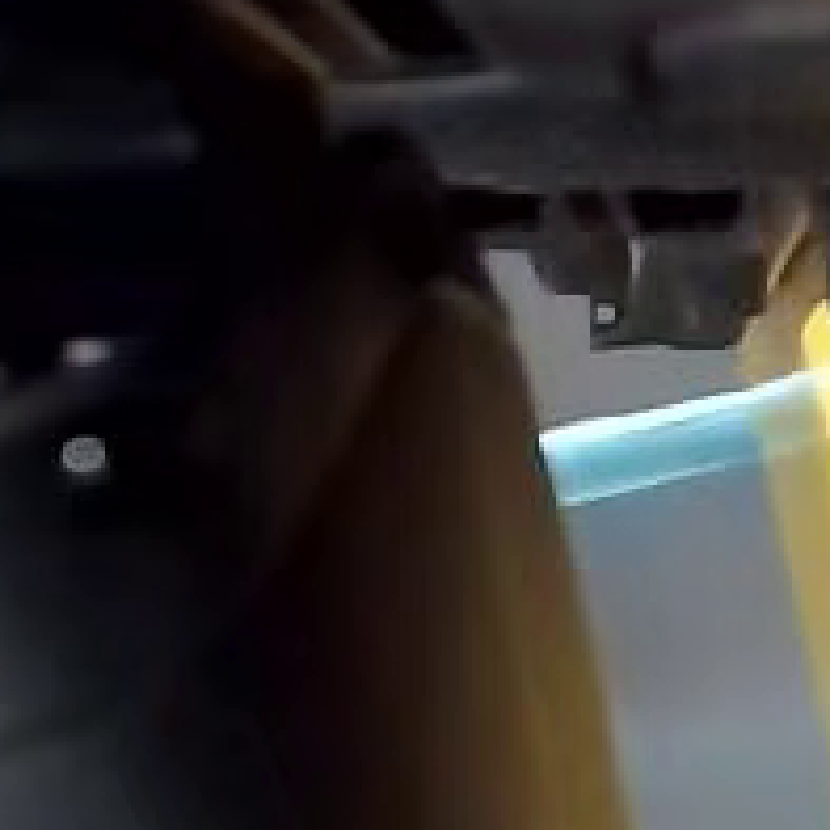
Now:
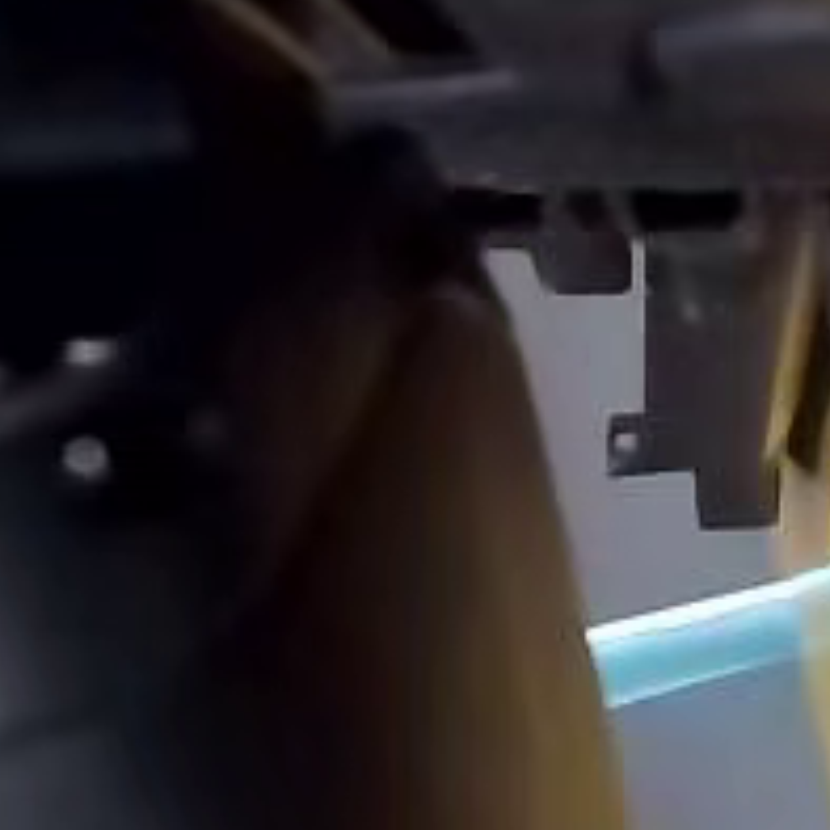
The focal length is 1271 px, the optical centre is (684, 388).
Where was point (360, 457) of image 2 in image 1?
on the gripper
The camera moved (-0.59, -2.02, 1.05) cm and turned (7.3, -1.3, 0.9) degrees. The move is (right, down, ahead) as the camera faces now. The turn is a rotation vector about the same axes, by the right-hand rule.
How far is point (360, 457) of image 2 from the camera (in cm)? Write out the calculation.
Same point in image 1: it moves with the camera, so can't triangulate
Depth ≈ 5.7 cm
